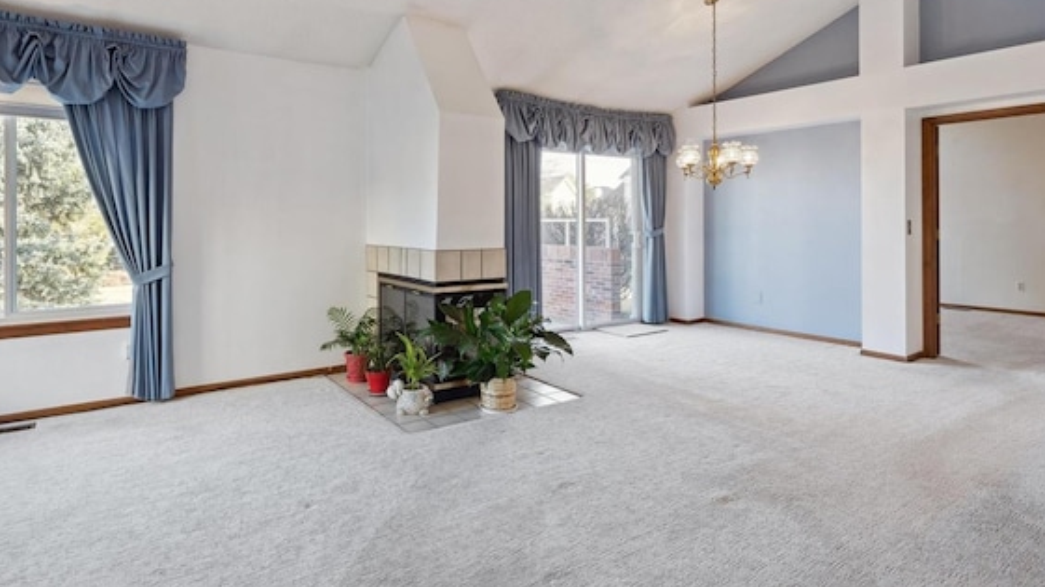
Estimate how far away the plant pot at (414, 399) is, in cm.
396.0
